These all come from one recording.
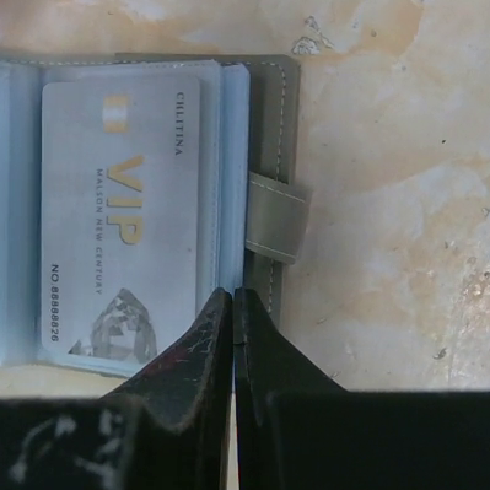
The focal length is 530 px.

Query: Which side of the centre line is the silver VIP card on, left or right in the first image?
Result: left
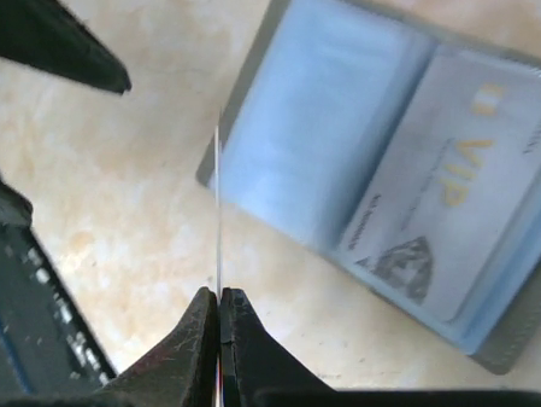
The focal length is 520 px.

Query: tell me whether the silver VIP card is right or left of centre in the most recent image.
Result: right
